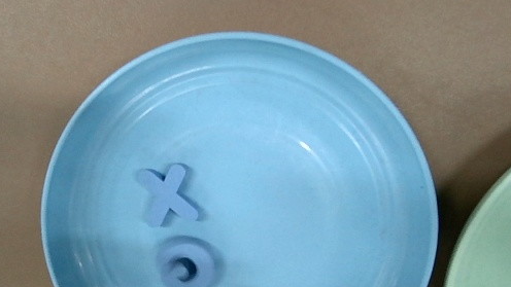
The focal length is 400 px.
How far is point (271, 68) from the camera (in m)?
0.191
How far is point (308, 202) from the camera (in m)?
0.215
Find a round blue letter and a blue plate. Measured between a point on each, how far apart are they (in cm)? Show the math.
Round blue letter: pixel (190, 266), depth ≈ 22.3 cm
Blue plate: pixel (325, 199), depth ≈ 21.3 cm
Offset in the image plane ≈ 8.2 cm
Depth offset = 22.3 - 21.3 = 1.0 cm
Total distance = √(offset in the image plane² + depth offset²) = √(8.2² + 1.0²) = 8.3 cm
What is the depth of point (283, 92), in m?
0.199
